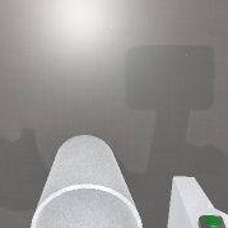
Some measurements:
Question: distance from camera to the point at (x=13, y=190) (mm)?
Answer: Estimated at 394mm.

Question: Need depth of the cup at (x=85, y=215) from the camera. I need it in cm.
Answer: 36.0cm or so.

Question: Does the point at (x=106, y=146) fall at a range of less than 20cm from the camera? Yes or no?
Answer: no

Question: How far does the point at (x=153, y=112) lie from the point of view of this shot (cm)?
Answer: The depth is 37.5cm.

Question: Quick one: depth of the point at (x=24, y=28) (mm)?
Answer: About 337mm from the camera.

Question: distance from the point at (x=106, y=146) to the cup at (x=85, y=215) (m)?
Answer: The distance is about 0.061m.

